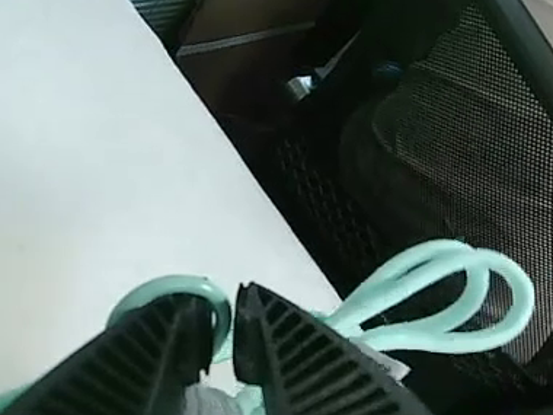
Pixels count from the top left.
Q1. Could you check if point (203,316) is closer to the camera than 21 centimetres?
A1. yes

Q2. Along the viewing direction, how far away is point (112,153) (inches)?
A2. 16.7 inches

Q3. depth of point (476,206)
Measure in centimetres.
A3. 61.0 centimetres

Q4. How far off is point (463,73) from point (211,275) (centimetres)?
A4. 29.8 centimetres

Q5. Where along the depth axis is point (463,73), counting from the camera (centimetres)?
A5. 57.1 centimetres

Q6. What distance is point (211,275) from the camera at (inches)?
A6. 16.8 inches

